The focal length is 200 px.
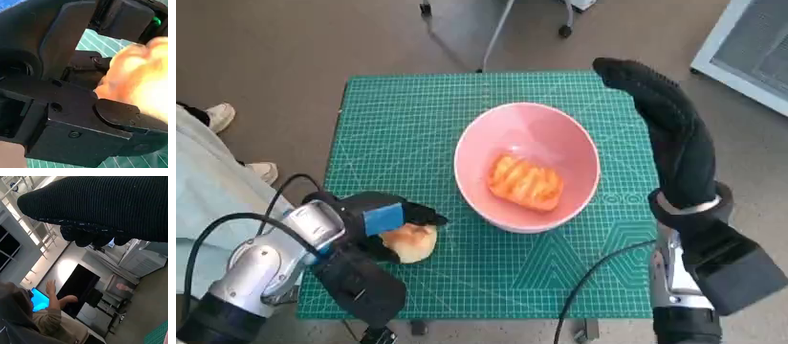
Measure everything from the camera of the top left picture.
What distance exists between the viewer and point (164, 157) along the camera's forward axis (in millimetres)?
125

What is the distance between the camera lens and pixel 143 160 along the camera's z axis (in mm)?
134

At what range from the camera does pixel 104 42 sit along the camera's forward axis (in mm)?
254

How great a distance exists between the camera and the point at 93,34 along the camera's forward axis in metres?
0.283

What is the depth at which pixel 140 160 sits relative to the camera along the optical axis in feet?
0.448

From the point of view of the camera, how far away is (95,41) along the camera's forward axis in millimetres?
269
